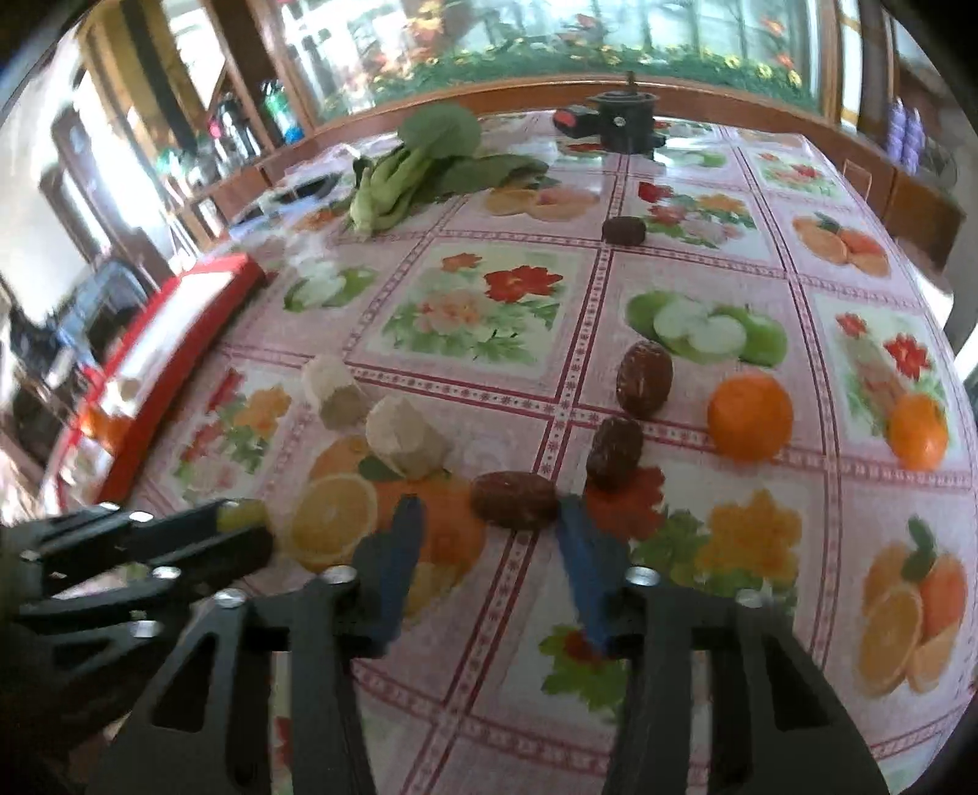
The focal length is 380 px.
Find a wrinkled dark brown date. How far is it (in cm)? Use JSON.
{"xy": [515, 499], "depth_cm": 11.7}
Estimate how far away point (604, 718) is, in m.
0.08
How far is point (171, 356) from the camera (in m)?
0.20
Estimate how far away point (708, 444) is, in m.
0.13
